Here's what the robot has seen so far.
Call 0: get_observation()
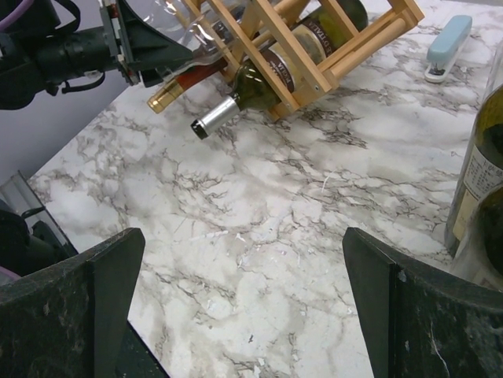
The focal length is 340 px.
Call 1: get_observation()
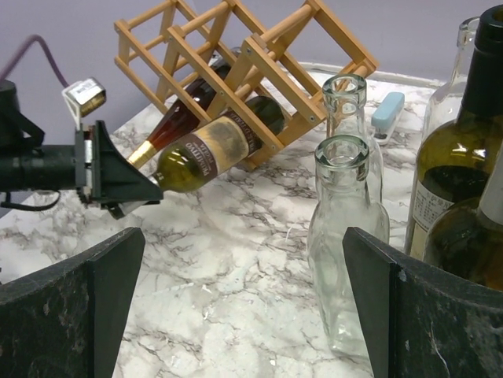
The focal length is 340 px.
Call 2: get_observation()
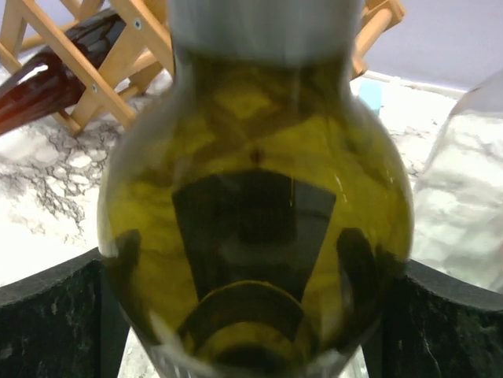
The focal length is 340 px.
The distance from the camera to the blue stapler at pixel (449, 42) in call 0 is 450 millimeters.
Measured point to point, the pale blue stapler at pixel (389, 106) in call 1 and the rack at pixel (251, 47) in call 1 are 278 millimeters apart.
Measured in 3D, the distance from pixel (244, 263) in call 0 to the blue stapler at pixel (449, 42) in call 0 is 399 millimeters.
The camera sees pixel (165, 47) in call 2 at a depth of 254 millimeters.
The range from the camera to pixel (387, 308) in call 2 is 97 millimeters.
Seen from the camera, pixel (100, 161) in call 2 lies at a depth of 379 millimeters.
